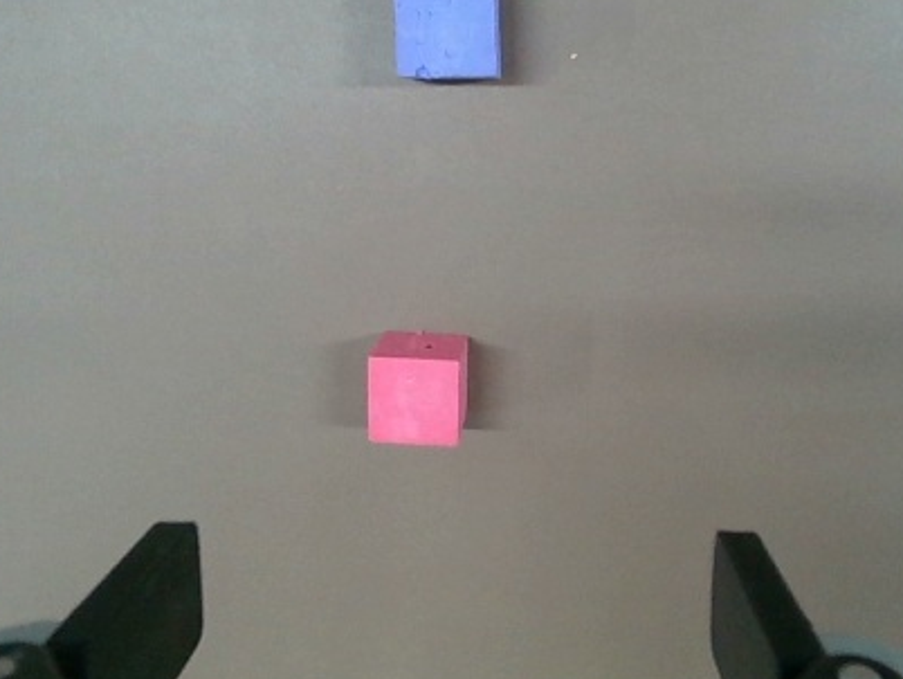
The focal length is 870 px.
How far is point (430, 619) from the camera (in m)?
0.658
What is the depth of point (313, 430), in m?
0.636
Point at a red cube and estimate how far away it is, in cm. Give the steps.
Location: (418, 390)
Endpoints: (415, 446), (419, 331)
Apparent size = √((419 - 415)² + (446 - 331)²) = 115 px
Physical size ≈ 7.9 cm
Depth = focal length × physical size / apparent size = 870 × 7.9 / 115 = 59.8 cm
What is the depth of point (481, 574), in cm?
65.1
